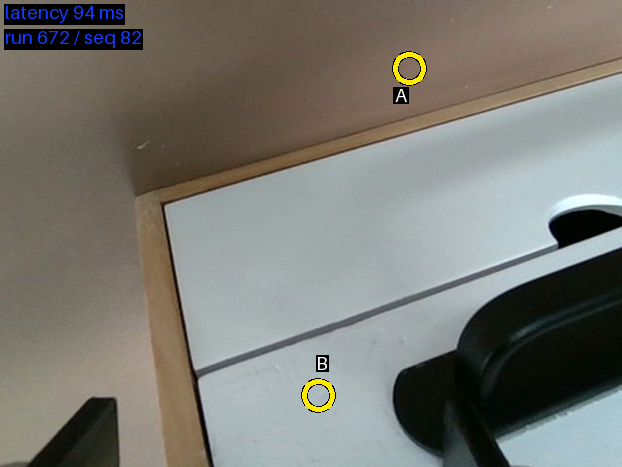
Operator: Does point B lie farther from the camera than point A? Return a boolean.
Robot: false
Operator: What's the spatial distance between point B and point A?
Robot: 172 millimeters
